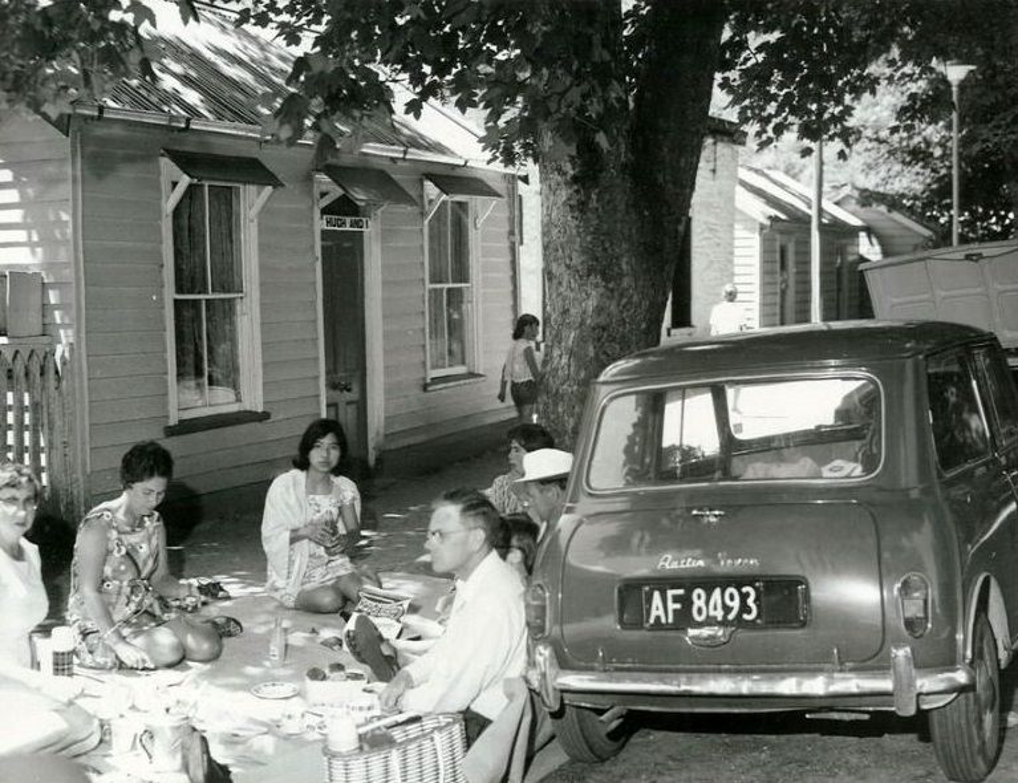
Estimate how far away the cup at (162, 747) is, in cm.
552.7
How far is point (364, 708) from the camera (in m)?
6.285
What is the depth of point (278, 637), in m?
7.688
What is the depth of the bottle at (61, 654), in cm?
659.4
